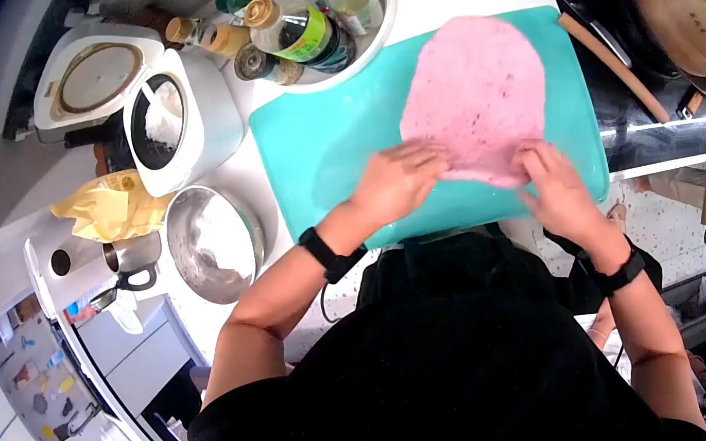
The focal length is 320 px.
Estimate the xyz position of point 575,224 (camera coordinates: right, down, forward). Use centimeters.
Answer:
(25.2, 0.1, 29.8)

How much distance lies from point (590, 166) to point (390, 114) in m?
0.361

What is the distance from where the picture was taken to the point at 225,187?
0.633 m

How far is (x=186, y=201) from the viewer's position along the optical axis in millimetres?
635

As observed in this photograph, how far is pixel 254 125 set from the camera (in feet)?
1.979

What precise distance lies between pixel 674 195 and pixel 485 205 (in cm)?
109.0

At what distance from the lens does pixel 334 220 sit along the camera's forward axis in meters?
0.390

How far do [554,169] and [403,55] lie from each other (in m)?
0.326

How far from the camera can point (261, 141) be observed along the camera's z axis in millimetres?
605

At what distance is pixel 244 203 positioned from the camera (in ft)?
2.062

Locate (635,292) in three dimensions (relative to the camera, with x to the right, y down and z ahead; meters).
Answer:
(0.317, 0.079, 0.246)

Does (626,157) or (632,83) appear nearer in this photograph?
(632,83)

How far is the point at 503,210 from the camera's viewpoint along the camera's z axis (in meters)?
0.490

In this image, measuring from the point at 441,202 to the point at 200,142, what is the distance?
423mm

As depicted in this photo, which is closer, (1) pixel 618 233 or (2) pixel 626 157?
(1) pixel 618 233

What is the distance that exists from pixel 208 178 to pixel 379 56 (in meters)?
0.424

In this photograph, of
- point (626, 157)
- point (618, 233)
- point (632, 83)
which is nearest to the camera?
point (618, 233)

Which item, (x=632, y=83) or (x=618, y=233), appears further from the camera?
(x=632, y=83)

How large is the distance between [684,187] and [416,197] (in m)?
1.306

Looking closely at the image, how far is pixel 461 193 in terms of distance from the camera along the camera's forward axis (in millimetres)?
500

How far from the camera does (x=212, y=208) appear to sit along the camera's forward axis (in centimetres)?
122.4

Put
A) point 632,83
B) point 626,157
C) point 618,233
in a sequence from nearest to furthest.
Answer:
point 618,233 → point 632,83 → point 626,157

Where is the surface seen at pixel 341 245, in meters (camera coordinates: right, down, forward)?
(-0.013, 0.029, 0.381)
